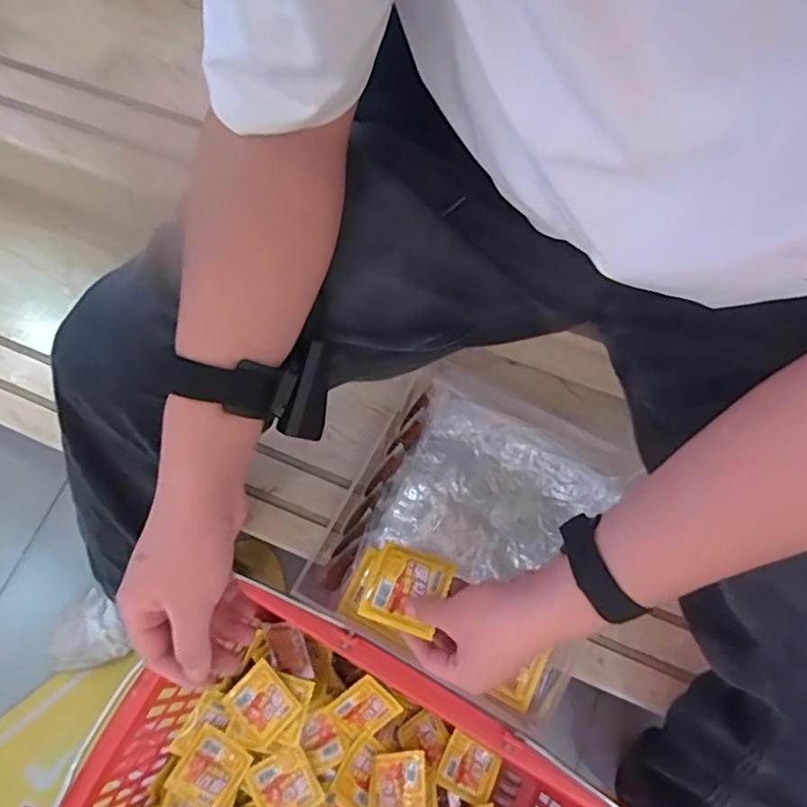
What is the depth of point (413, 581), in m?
0.498
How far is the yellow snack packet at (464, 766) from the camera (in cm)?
72.3
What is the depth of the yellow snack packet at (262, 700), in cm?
65.6
